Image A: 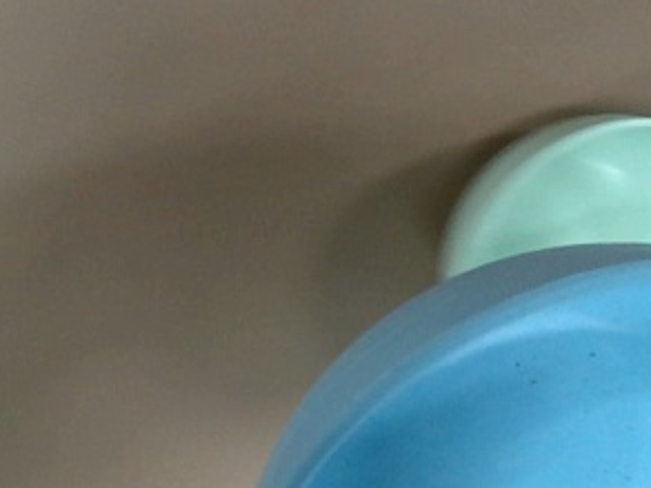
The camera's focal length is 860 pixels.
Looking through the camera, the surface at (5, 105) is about 0.319 m away.
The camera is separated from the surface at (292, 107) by 0.347 m.
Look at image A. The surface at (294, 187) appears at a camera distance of 0.361 m.
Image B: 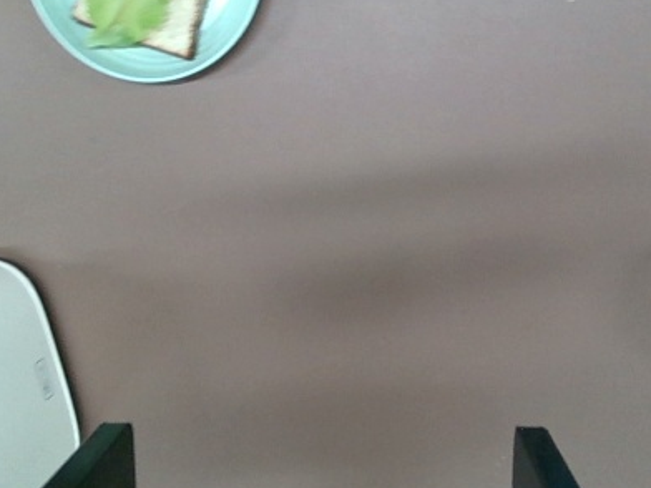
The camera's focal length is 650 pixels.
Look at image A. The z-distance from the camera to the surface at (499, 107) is 0.370 m.
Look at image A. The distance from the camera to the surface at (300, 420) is 0.148 m.
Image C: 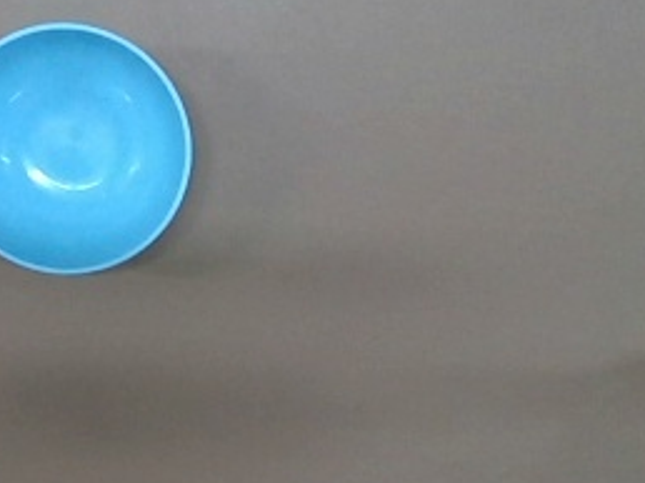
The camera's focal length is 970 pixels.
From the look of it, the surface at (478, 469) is 0.630 m from the camera.
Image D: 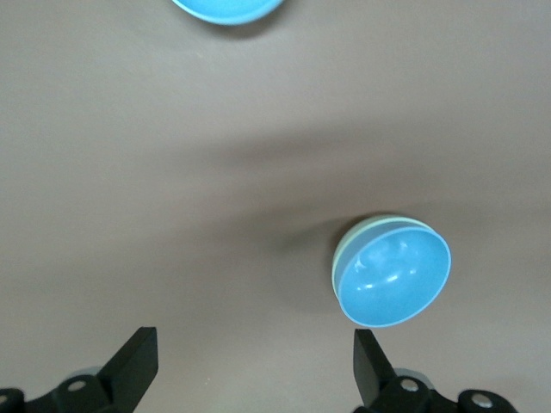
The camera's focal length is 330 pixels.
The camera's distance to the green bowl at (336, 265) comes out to 0.384 m.
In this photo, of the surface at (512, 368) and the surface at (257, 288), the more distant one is the surface at (512, 368).
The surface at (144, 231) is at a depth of 0.399 m.
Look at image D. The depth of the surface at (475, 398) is 0.095 m.
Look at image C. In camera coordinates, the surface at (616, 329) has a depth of 0.627 m.
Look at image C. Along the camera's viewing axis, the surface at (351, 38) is 0.567 m out.
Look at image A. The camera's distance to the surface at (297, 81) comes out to 0.343 m.
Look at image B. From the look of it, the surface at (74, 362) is 0.656 m from the camera.
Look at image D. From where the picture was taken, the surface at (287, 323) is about 0.458 m away.
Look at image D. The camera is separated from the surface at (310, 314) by 0.456 m.
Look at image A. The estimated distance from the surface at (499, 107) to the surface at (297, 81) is 0.089 m.
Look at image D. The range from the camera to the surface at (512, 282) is 0.461 m.
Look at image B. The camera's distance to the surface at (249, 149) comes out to 0.571 m.
